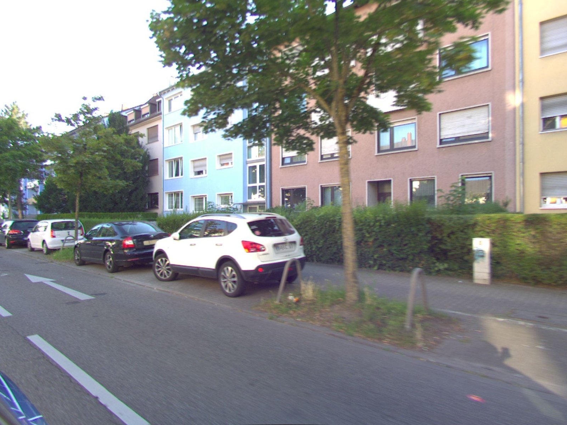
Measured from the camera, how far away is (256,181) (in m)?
24.1

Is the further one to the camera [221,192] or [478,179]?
[221,192]

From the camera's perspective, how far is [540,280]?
7.24 m

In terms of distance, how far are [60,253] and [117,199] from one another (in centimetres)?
1557

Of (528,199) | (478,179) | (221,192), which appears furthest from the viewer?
(221,192)

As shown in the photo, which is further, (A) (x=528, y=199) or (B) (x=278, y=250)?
(A) (x=528, y=199)

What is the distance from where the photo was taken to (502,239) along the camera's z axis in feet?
24.4

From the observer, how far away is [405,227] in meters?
8.69

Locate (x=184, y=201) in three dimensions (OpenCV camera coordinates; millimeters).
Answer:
(-8078, -883, 28807)

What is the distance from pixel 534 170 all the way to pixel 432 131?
13.9 ft

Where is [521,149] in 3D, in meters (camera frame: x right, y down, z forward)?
(9.06, -2.31, 13.37)

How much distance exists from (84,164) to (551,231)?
15.8m

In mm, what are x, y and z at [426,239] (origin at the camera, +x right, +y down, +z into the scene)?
(3373, 611, 8317)

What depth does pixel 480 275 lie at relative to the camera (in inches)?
319

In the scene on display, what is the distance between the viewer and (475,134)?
14.7m

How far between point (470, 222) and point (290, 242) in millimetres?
4300

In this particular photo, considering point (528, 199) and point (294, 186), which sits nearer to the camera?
point (528, 199)

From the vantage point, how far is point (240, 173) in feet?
79.4

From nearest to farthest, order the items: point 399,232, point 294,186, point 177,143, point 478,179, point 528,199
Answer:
point 399,232 → point 528,199 → point 478,179 → point 294,186 → point 177,143

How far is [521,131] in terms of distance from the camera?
13416 millimetres

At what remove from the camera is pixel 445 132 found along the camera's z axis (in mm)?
15476

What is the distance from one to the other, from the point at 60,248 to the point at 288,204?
1290 centimetres

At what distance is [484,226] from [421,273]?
178 centimetres
